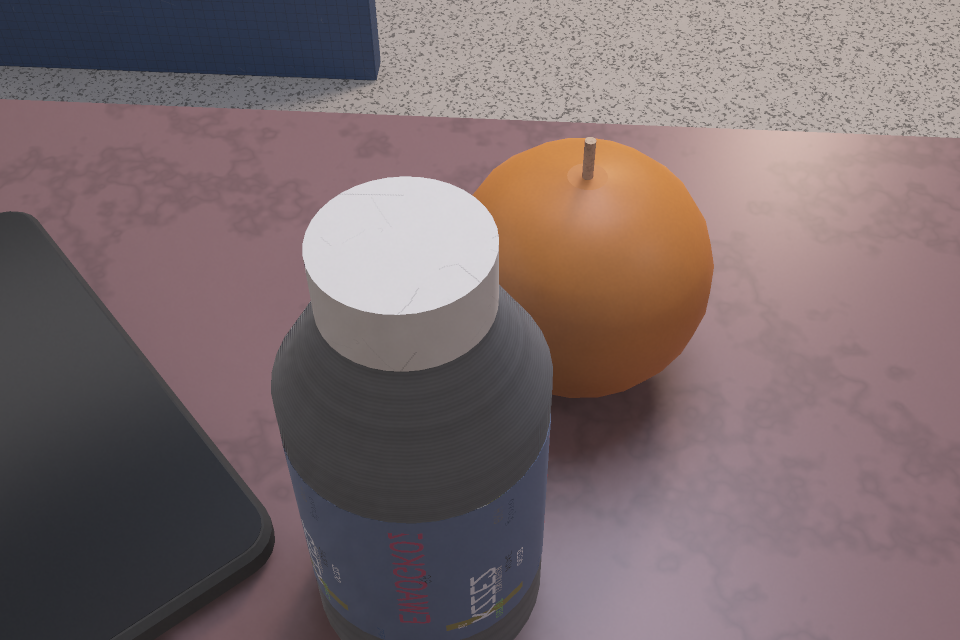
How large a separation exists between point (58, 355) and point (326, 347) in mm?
131

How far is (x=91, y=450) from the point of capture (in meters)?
0.258

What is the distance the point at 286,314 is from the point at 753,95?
119.3cm

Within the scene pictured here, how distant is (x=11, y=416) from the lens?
264mm

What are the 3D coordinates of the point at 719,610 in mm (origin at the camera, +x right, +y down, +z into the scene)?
(52, 63, 238)

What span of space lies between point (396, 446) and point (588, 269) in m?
0.078

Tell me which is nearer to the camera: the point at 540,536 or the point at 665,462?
the point at 540,536

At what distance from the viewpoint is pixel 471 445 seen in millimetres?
176

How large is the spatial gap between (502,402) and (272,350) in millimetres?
124

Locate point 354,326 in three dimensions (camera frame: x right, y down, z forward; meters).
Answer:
(-0.019, 0.001, 0.163)

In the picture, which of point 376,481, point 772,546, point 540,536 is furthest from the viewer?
point 772,546

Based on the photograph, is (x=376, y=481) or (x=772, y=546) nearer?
(x=376, y=481)

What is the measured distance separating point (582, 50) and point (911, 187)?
1169mm

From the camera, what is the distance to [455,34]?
1480mm

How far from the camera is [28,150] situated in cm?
34.3

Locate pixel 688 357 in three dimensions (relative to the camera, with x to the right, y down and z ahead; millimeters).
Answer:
(54, 10, 285)

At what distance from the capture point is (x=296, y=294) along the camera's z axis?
301 mm

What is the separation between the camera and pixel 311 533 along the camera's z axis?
206mm

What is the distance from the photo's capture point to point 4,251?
0.989ft

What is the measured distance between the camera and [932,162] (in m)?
0.335

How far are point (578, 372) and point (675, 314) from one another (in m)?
0.025

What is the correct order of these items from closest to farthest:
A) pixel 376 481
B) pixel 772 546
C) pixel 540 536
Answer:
pixel 376 481 → pixel 540 536 → pixel 772 546
